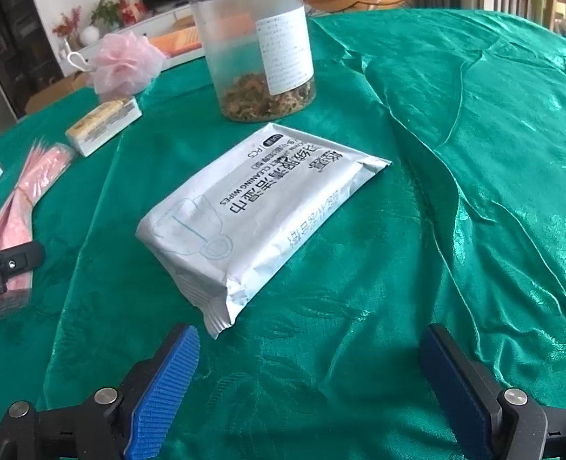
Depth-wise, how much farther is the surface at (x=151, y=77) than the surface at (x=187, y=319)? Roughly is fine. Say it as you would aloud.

eight inches

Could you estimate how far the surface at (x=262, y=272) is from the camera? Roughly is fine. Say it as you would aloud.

five inches

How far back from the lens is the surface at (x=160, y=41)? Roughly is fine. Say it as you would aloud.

eighteen inches

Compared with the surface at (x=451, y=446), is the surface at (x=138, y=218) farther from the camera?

yes

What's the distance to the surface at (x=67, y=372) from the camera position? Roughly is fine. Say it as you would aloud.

five inches

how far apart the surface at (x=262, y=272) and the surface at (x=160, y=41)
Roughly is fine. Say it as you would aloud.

twenty inches

